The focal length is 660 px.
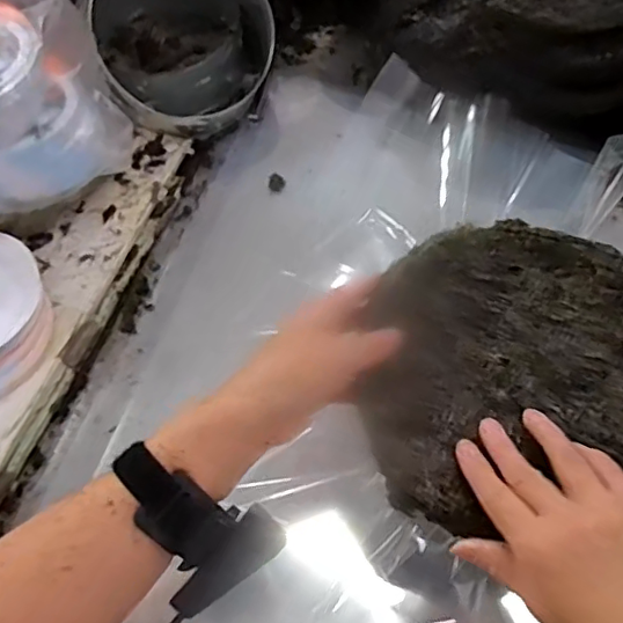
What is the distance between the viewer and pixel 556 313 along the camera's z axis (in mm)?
428

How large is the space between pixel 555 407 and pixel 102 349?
1.223 feet

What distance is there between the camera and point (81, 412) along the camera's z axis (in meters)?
0.55

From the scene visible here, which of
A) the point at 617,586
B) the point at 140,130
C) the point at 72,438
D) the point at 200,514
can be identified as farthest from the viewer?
the point at 140,130

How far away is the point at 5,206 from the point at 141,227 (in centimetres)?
11.7

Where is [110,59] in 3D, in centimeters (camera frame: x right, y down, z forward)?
(-23.4, -29.2, 78.0)

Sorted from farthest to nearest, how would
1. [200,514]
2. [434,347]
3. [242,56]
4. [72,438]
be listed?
[242,56]
[72,438]
[434,347]
[200,514]

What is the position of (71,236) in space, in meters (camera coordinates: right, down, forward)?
(-0.221, -0.068, 0.613)

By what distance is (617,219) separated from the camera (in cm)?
64.3

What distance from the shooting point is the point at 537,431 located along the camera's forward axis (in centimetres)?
39.1

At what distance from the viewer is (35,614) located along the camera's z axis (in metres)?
0.32

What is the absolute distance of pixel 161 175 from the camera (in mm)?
656

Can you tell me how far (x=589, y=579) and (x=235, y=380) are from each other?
210mm

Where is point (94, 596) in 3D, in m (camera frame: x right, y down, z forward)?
(-0.110, 0.146, 0.333)

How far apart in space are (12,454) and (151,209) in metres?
0.26

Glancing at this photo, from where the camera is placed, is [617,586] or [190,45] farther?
[190,45]

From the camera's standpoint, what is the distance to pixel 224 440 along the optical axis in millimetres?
365

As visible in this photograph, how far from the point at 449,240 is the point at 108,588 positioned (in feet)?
0.98

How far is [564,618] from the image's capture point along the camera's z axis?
319 mm

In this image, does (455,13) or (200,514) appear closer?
(200,514)

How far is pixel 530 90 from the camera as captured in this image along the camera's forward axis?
25.29 inches

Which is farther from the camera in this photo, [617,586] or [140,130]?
[140,130]

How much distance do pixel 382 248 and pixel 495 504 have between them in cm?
25.6
